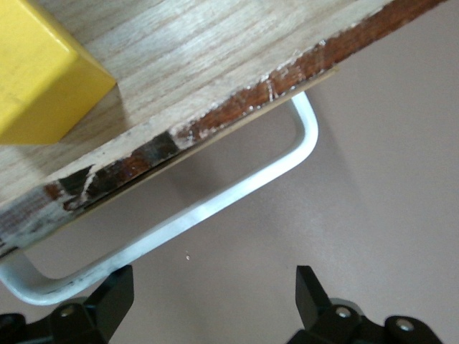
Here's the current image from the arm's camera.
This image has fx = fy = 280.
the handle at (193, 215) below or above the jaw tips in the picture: above
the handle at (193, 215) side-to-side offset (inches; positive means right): -0.3
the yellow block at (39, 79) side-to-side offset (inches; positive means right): -2.3
